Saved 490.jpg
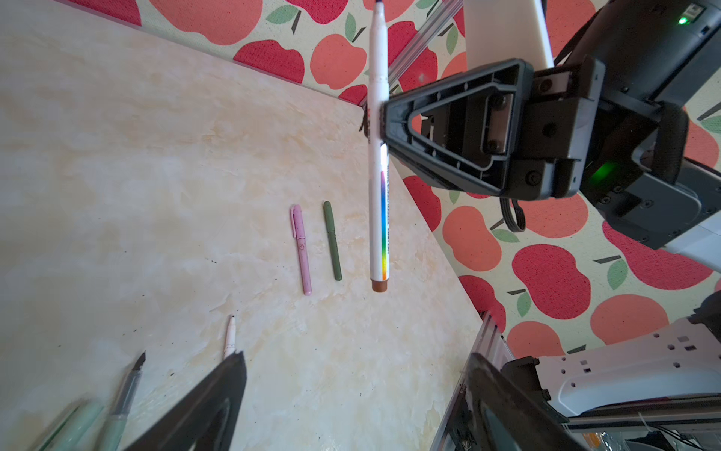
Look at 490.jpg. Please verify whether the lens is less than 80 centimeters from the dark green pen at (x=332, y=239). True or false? true
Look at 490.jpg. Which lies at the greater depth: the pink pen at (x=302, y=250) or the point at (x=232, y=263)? the pink pen at (x=302, y=250)
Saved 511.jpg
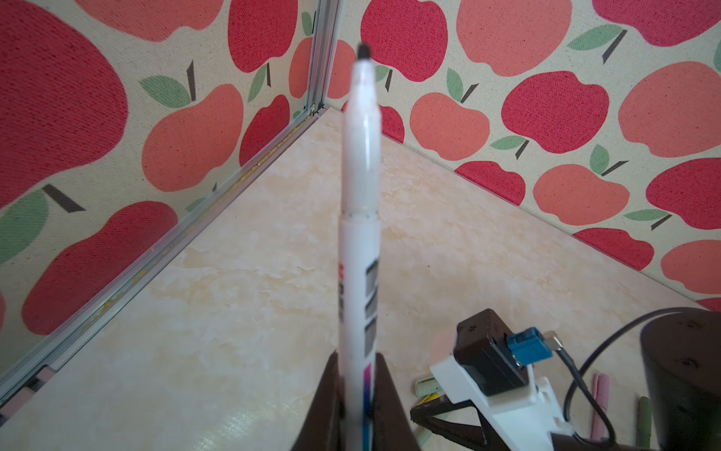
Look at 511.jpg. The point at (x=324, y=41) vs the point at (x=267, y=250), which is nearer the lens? the point at (x=267, y=250)
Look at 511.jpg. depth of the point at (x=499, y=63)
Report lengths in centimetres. around 50.0 centimeters
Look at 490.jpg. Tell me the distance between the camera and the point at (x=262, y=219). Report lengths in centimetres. around 36.5 centimeters
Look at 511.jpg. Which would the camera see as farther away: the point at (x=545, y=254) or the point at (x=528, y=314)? the point at (x=545, y=254)
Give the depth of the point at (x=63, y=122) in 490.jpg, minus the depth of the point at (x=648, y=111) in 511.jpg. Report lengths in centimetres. -20.5 centimeters
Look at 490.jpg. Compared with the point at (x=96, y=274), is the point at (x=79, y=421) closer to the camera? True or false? true
